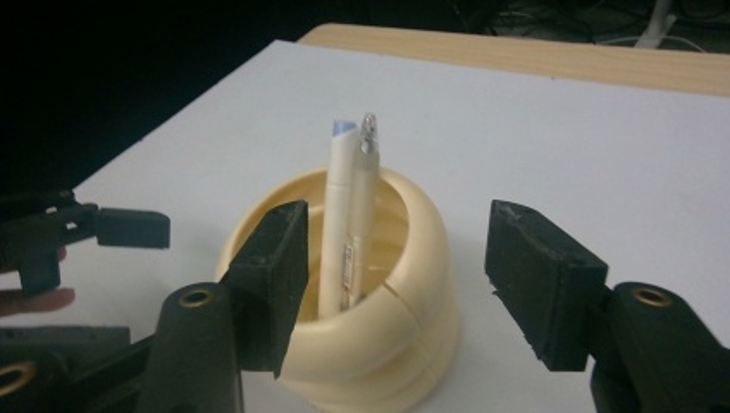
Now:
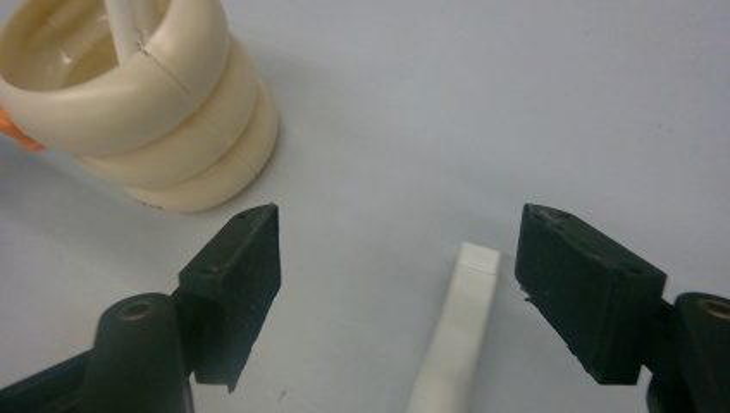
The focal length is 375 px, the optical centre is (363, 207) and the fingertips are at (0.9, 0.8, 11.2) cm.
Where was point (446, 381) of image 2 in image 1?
out of view
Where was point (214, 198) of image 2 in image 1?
[400, 410]
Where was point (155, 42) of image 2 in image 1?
[396, 276]
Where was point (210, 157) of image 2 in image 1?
[413, 375]
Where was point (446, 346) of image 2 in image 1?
out of view
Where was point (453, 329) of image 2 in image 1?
out of view
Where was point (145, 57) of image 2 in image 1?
[387, 291]
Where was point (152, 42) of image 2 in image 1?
[394, 275]
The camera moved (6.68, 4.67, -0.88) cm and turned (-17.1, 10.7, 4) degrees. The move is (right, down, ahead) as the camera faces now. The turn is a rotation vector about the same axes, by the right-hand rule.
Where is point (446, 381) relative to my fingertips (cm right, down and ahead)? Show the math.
In image 1: out of view, so can't triangulate
Estimated depth ≈ 14.9 cm
Right of the camera = (x - centre x) × depth / focal length = (446 - 363) × 14.9 / 375 = 3.3 cm
Down from the camera = (y - centre y) × depth / focal length = (381 - 207) × 14.9 / 375 = 6.9 cm
Offset = (right, down, depth) - fingertips = (3.3, 6.9, 14.9) - (0.9, 0.8, 11.2) = (2.4, 6.1, 3.7) cm
Is that point where the fingertips would close? no
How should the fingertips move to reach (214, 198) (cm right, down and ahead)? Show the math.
In image 1: (400, 410)
Lens distortion: small
Corrected for the turn = (400, 410) rotated by (17.1, -10.7, -4) degrees = (338, 281)
Shift in x = 338 - 214 = 124 px
Pixels from centre = 338 - 363 = -25 px
Depth = (focal length × move right - pixels from centre × move ahead) / shift = (375 × 6.68 - (-25) × (-0.88)) / 124 = (2505 - 22) / 124 = 2483 / 124 = 20.0 cm
Right of the camera = (x - centre x) × depth / focal length = (214 - 363) × 20.0 / 375 = -7.9 cm
Down from the camera = (y - centre y) × depth / focal length = (198 - 207) × 20.0 / 375 = -0.5 cm
Offset = (right, down, depth) - fingertips = (-7.9, -0.5, 20.0) - (0.9, 0.8, 11.2) = (-8.8, -1.3, 8.8) cm
Is that point where the fingertips would close? no
